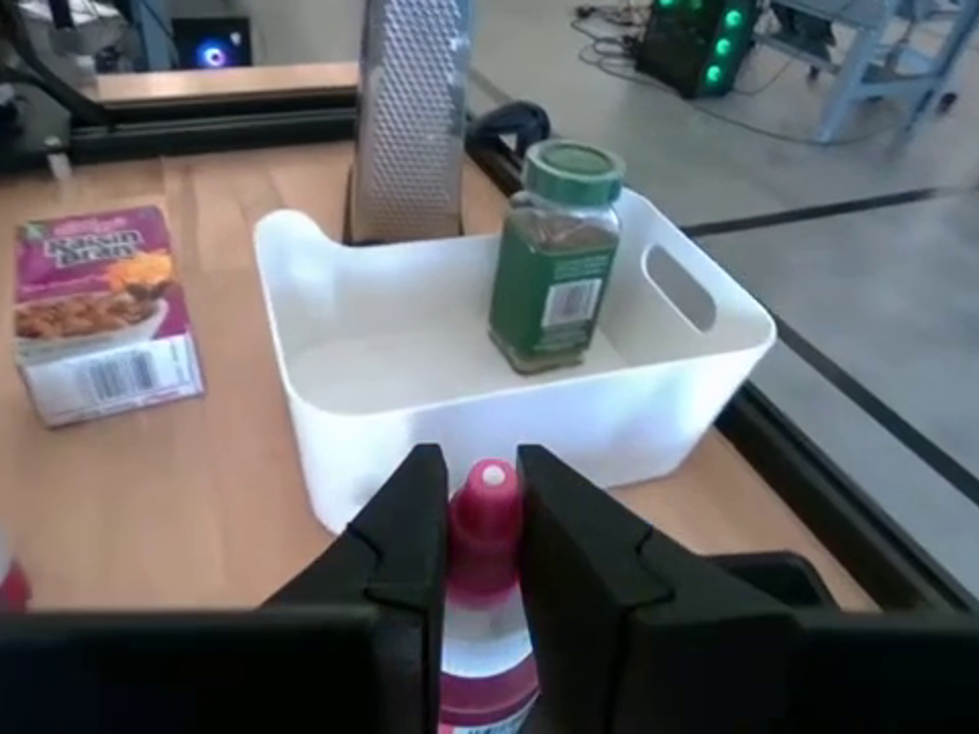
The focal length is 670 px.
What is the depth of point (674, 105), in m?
3.12
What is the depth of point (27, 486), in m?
0.28
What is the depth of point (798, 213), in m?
2.37
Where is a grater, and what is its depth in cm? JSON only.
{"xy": [404, 196], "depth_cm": 39.8}
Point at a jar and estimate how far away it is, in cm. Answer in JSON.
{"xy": [561, 221], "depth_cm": 29.1}
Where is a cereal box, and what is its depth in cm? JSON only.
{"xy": [105, 337], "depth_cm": 29.3}
